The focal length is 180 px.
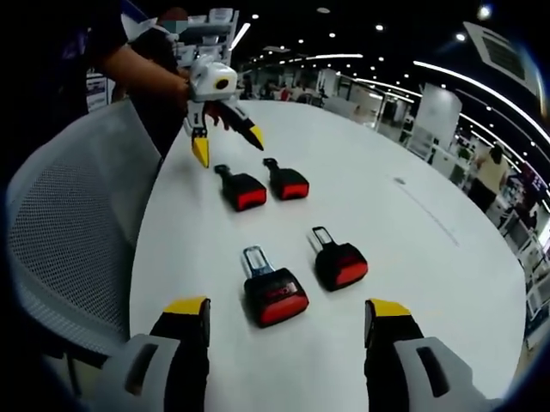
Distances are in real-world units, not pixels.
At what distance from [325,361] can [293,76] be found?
6.89 meters

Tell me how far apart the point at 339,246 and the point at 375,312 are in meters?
0.13

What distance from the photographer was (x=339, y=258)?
7.24 inches

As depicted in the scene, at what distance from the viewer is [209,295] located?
0.537 ft

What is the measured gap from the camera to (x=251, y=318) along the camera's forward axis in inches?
6.04

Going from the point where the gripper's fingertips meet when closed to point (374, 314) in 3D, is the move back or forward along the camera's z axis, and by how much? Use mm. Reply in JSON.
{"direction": "back", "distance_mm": 49}

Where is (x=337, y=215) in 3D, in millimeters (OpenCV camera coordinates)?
(93, 2, 289)

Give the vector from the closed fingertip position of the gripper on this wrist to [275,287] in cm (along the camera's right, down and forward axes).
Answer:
(-0.9, 0.3, 2.6)

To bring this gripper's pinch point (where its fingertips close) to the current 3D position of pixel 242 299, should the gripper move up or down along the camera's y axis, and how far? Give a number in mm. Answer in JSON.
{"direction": "down", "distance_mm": 24}

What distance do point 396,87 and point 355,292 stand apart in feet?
21.52

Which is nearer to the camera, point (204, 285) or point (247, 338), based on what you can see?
point (247, 338)

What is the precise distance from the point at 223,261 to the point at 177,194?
16.5 cm

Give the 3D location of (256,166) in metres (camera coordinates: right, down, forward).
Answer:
(-0.052, -0.103, 0.383)

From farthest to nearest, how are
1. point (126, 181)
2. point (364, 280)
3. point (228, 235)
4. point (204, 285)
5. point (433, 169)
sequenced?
point (433, 169)
point (126, 181)
point (228, 235)
point (364, 280)
point (204, 285)

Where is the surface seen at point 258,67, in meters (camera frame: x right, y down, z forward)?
(-0.754, -4.949, 4.682)

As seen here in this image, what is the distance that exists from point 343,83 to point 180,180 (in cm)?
637.7

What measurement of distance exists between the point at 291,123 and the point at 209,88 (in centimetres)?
60.1

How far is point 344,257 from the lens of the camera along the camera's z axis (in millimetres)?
186

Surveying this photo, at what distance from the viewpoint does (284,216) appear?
0.888 ft

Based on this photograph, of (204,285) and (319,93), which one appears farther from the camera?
(319,93)

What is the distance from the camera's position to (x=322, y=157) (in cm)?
47.6

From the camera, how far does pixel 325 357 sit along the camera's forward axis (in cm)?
12.7

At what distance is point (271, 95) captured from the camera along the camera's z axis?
5026 mm

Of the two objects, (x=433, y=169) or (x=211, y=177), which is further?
(x=433, y=169)

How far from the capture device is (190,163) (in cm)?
36.7

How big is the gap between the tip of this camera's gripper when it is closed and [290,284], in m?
0.03

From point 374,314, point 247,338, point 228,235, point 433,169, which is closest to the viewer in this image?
point 374,314
